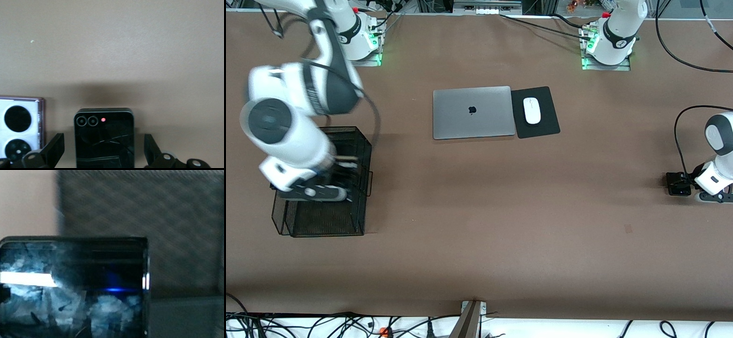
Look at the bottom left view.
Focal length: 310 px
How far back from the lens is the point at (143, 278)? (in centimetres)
approximately 14.0 cm
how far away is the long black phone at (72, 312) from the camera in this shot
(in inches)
approximately 5.5 in
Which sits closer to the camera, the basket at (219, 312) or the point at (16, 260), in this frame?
the point at (16, 260)
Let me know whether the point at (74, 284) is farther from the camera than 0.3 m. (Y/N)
N
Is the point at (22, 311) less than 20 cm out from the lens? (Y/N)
Y
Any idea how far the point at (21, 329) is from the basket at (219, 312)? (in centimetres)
approximately 38.2 cm
